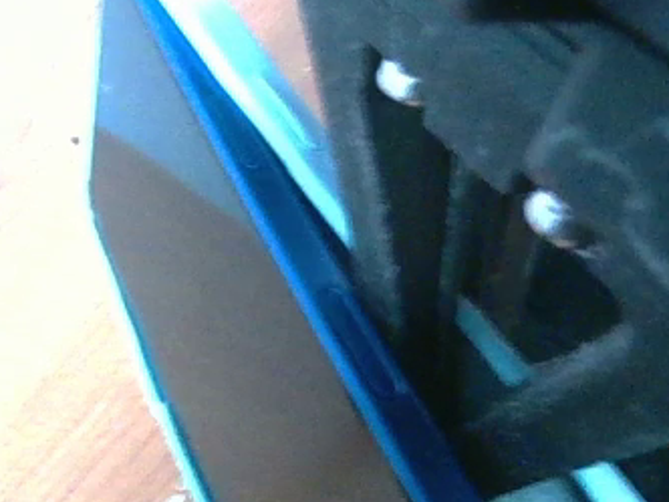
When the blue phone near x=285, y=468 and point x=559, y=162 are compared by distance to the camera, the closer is point x=559, y=162.
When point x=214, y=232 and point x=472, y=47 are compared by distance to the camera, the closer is point x=472, y=47.
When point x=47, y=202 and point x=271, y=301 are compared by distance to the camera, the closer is point x=271, y=301.
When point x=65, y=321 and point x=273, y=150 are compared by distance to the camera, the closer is point x=273, y=150.
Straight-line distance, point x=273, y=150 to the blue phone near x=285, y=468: 4.7 cm.
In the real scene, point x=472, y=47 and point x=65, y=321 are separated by 23.0 cm, point to point.
